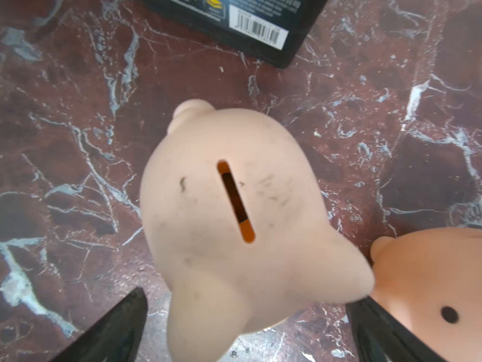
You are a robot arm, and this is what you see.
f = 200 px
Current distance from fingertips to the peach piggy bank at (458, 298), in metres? Distance is 0.115m.
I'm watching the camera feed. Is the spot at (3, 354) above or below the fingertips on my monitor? The spot at (3, 354) appears below the fingertips in the camera image.
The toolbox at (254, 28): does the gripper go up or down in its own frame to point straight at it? It's up in the gripper's frame.
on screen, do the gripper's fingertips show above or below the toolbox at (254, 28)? The gripper's fingertips appear below the toolbox at (254, 28) in the photo.
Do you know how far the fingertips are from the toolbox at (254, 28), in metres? Around 0.157m to the toolbox at (254, 28).
